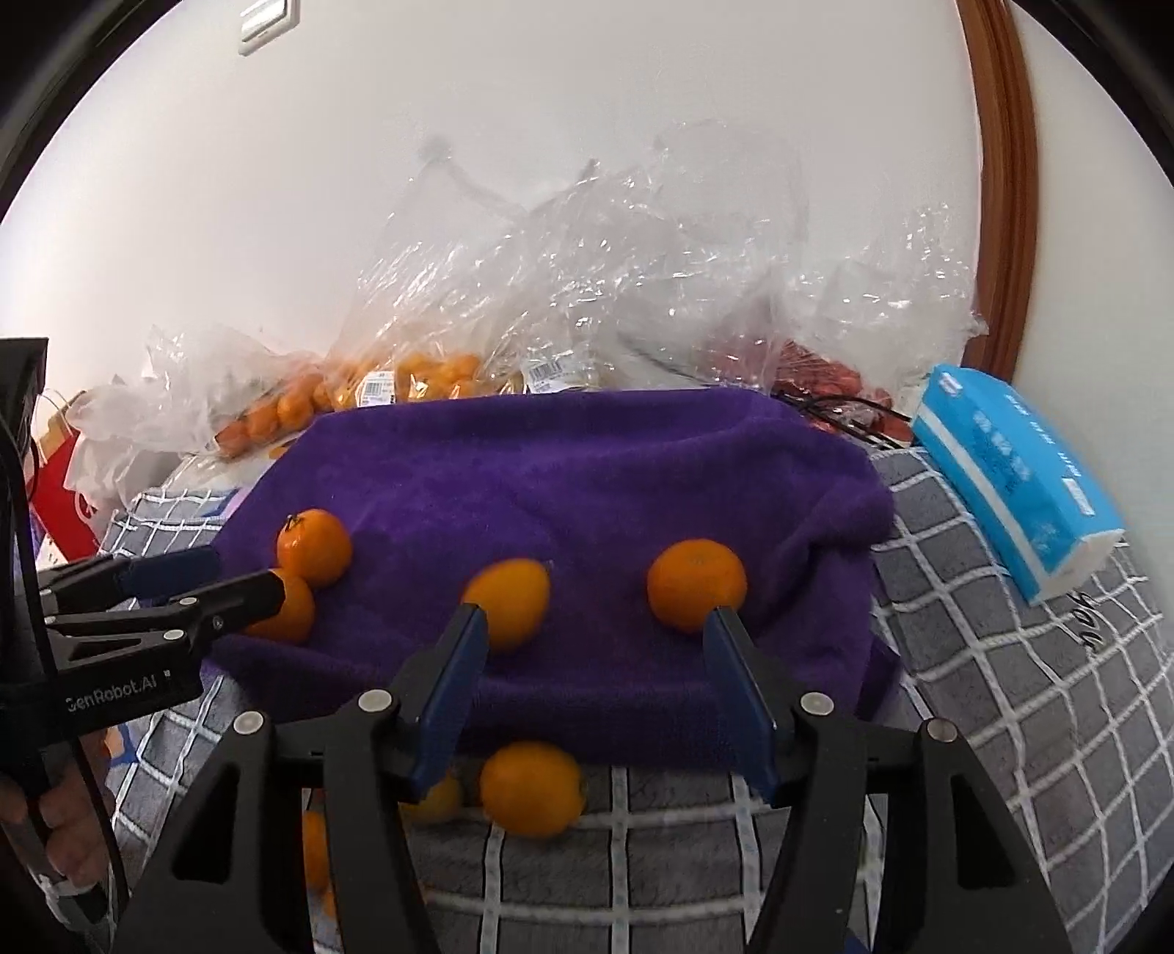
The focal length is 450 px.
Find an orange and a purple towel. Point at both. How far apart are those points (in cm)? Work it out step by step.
Orange: at (695, 577), depth ≈ 17.1 cm
Purple towel: at (585, 485), depth ≈ 26.2 cm
Gap in the image plane ≈ 5.9 cm
Depth gap = 26.2 − 17.1 = 9.1 cm
Total distance = √(gap in the image plane² + depth gap²) = √(5.9² + 9.1²) = 10.8 cm
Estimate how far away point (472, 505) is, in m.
0.26
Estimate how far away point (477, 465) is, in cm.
29.1
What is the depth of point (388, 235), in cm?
30.6
